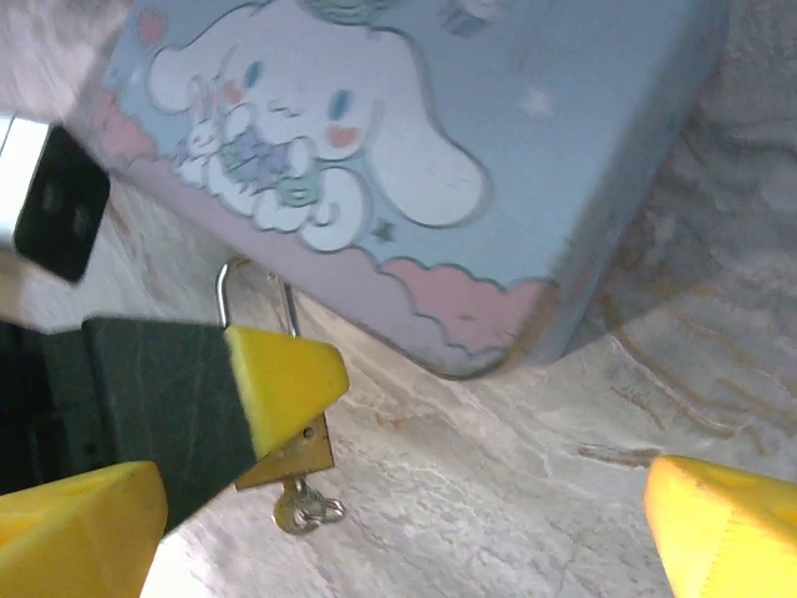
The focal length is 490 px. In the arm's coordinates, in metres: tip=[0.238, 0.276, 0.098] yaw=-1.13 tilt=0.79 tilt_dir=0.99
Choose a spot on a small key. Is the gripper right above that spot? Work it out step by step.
Small key: at (301, 510)
Where the gripper would land: (516, 443)
Offset right in the picture ≈ -0.041 m
Offset up in the picture ≈ -0.013 m
Picture right, in the arm's axes = (cos(yaw), sin(yaw)) = (cos(-1.13), sin(-1.13)) = (0.427, -0.904)
Picture up, in the arm's axes = (-sin(yaw), cos(yaw)) = (0.904, 0.427)
Move = offset right * picture right + offset up * picture up = -0.041 * (0.427, -0.904) + (-0.013) * (0.904, 0.427) = (-0.029, 0.032) m
Goal = tip + move = (0.238, 0.276) + (-0.029, 0.032) = (0.209, 0.308) m
Length of the move = sqrt((-0.029)^2 + 0.032^2) = 0.043 m
Lined up (within 0.02 m)? 0.043 >= 0.02, so no
